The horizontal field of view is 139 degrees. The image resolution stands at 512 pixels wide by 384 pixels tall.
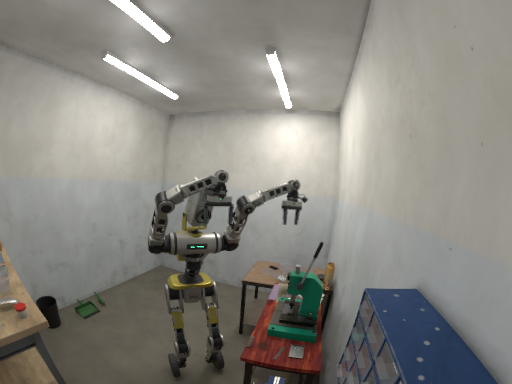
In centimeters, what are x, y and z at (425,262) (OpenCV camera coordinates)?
(43.5, 18.1, 40.0)

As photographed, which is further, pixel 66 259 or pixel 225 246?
pixel 66 259

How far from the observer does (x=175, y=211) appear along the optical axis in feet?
10.49

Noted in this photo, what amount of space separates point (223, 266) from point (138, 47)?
9.573ft

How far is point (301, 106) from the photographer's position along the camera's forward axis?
255.5 centimetres

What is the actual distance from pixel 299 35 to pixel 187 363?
2684 millimetres

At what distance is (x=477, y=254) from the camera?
21.4cm

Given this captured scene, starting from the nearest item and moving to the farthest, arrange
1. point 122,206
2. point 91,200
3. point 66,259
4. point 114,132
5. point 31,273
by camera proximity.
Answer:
1. point 31,273
2. point 66,259
3. point 91,200
4. point 114,132
5. point 122,206

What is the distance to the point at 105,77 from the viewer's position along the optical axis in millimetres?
1686

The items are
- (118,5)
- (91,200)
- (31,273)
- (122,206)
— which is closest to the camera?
(118,5)

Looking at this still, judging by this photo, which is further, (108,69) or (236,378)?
(108,69)

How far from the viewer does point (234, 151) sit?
292.3 centimetres

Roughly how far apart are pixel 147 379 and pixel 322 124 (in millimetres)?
3296

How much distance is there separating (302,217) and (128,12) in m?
2.75

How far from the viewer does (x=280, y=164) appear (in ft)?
9.05

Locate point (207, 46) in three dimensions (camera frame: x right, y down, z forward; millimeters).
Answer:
(-384, -1151, 1370)

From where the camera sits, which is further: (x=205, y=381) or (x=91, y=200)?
(x=91, y=200)

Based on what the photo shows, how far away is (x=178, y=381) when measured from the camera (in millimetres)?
1081

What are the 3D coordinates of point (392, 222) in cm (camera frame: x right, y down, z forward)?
(51.6, 11.5, 68.0)

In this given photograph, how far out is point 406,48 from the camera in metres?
0.48

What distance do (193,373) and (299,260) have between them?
1929 millimetres

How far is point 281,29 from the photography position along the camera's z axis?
1.13m

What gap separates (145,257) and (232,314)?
1.70m
